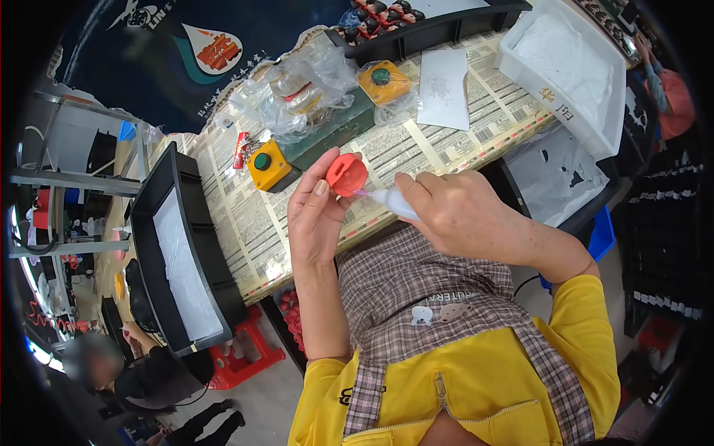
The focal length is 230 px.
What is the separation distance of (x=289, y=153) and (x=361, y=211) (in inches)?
5.80

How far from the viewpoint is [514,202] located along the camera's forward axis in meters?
0.45

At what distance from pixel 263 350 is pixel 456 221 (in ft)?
4.65

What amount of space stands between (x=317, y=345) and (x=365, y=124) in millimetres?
372

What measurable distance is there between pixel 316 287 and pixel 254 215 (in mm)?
212

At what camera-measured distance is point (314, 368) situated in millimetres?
315

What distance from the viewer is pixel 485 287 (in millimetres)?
424

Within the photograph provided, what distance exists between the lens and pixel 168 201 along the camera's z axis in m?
0.48

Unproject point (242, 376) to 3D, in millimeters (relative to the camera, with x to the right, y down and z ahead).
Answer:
(-645, 821, 900)

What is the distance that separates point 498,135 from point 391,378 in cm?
40.1

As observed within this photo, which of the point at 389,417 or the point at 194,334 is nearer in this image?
the point at 389,417

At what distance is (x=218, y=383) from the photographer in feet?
2.72

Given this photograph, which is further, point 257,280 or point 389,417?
point 257,280

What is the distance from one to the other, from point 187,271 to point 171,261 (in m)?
0.09

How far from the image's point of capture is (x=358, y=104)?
1.039 feet

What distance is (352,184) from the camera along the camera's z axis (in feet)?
0.90

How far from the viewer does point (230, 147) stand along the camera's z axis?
0.44m

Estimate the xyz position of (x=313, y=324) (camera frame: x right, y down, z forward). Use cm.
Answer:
(-7.6, 15.7, 32.5)

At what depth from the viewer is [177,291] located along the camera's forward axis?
0.46m

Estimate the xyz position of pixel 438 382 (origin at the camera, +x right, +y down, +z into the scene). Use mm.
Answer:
(82, 175, 197)
